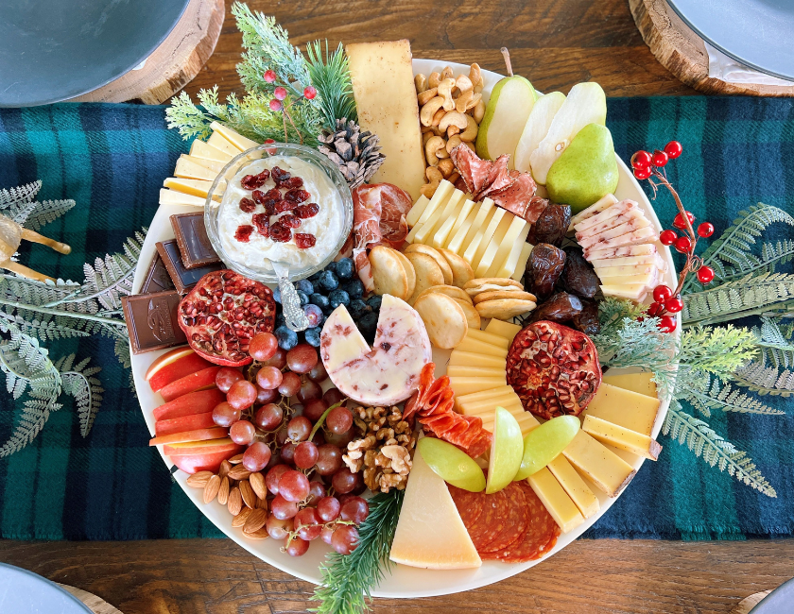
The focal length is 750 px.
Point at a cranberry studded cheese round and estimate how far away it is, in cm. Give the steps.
Location: (378, 360)
Edges: (324, 365), (429, 342)
Apparent size = sqrt((429 - 324)^2 + (365 - 342)^2) = 107 px
True size: about 8.2 cm
Distance = focal length * true size / apparent size = 750 * 8.2 / 107 = 57.5 cm
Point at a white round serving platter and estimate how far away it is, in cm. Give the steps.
Location: (317, 554)
Edges: (211, 520), (672, 260)
Apparent size = sqrt((672 - 211)^2 + (520 - 260)^2) = 529 px
True size: about 40.5 cm
Distance = focal length * true size / apparent size = 750 * 40.5 / 529 = 57.4 cm
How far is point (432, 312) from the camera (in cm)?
58.6
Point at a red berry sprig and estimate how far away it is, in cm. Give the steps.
Location: (671, 237)
Edges: (665, 144), (675, 328)
Apparent size = sqrt((675 - 665)^2 + (328 - 144)^2) = 184 px
True size: about 14.3 cm
Distance = focal length * true size / apparent size = 750 * 14.3 / 184 = 58.3 cm
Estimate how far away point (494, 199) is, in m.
0.614
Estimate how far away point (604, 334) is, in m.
0.597
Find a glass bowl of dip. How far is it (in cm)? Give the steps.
Location: (267, 247)
Edges: (208, 233), (350, 194)
Apparent size = sqrt((350 - 208)^2 + (233 - 194)^2) = 147 px
True size: about 11.9 cm
Distance = focal length * true size / apparent size = 750 * 11.9 / 147 = 60.7 cm
